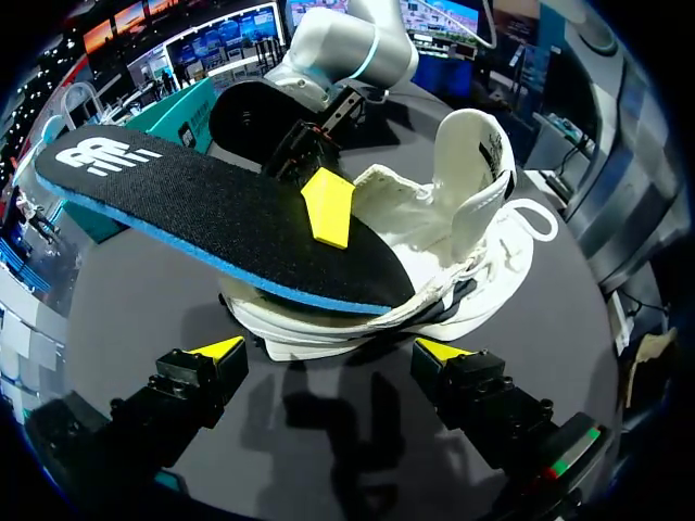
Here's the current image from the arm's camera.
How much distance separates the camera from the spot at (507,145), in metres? I'd estimate 0.075 m.
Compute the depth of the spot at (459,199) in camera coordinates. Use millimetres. The spot at (459,199) sits about 136 mm away.
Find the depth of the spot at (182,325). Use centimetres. Around 20.5 cm.
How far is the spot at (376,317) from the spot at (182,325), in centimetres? approx 21.5 cm
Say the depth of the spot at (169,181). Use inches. Around 2.7 in.
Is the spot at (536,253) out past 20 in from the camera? No.
